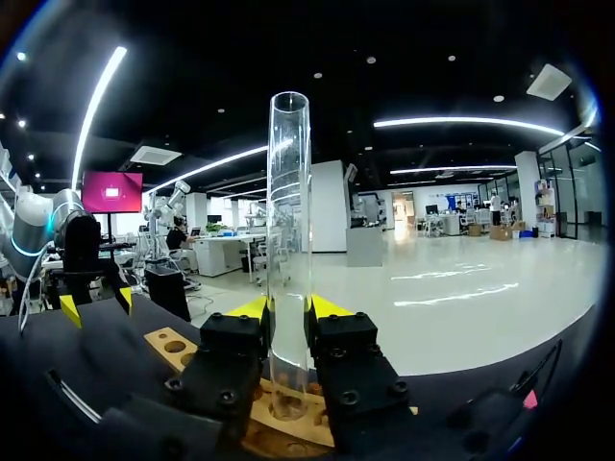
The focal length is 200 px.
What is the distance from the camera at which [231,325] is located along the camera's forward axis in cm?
8.1

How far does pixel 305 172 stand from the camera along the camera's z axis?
10.5 centimetres

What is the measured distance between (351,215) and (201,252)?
3.631m

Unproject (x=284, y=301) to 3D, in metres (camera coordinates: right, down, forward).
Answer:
(-0.006, 0.041, 0.102)

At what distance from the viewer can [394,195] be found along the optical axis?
5.133 meters

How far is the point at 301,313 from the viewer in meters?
0.102

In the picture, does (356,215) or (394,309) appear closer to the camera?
(394,309)

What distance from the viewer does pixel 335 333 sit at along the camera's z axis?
0.252 feet

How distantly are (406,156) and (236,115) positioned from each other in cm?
419.8

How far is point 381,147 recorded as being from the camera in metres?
4.216

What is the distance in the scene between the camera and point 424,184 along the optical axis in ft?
16.330

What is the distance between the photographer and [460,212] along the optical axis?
466.2cm

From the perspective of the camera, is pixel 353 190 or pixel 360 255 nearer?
pixel 360 255

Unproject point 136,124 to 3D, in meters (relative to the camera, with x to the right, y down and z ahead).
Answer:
(-2.603, -1.634, 2.273)

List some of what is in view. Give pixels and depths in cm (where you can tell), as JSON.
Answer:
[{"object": "wooden rack", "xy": [171, 344], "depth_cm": 14.4}, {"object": "clear test tube", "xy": [289, 230]}]

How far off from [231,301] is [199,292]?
63.4 centimetres

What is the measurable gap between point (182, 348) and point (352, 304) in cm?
223.9

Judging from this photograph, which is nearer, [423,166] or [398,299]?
[398,299]
